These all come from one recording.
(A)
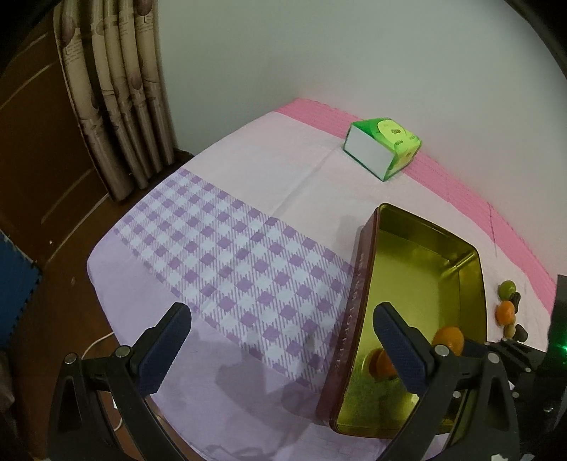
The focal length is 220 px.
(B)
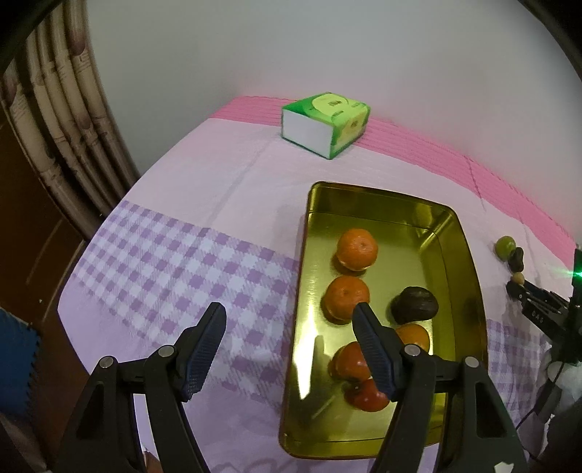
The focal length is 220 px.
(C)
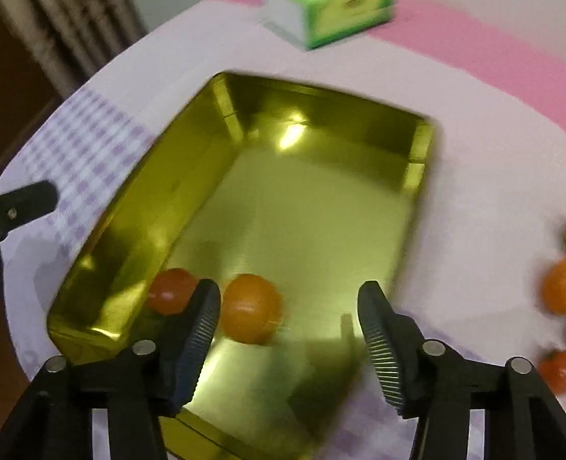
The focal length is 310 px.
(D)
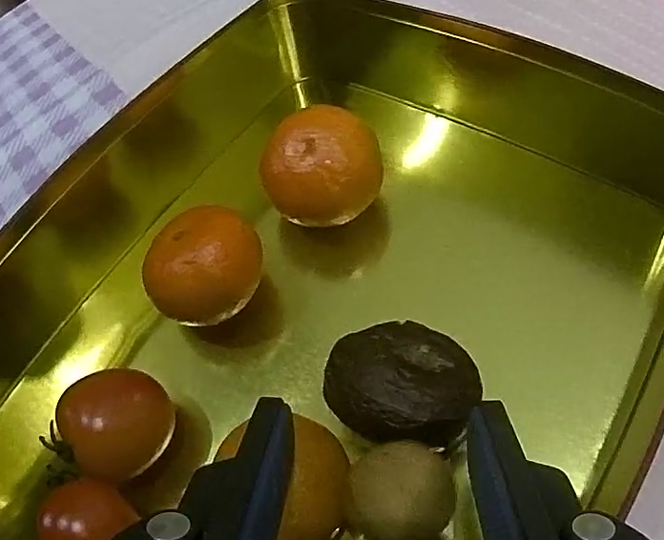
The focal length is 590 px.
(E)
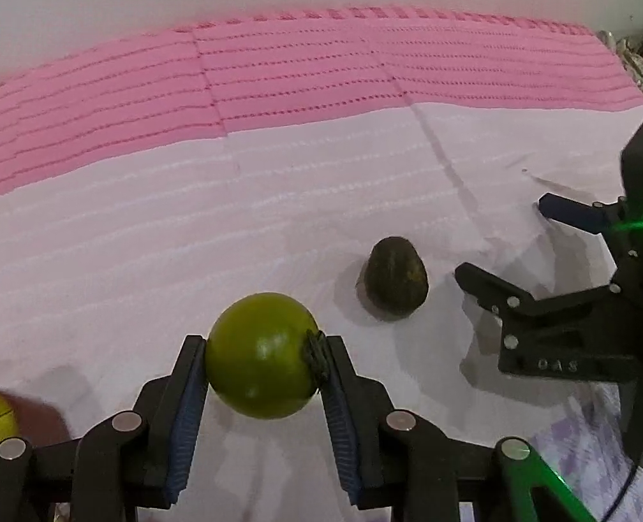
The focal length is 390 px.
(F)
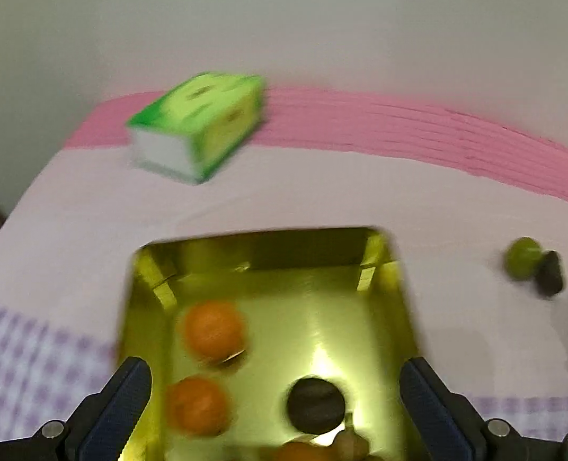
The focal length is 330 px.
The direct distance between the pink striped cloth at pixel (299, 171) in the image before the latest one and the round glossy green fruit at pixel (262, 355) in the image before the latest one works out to 16.5 cm.
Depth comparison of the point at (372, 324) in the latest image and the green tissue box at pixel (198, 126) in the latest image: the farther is the green tissue box at pixel (198, 126) in the latest image.
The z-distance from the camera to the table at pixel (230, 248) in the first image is 23.2 cm.
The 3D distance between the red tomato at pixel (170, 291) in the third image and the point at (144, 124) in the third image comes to 19.1 cm.
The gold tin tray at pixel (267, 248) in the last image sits 22.7 cm from the camera.
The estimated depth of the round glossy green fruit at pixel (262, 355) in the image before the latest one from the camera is 10.2 cm.
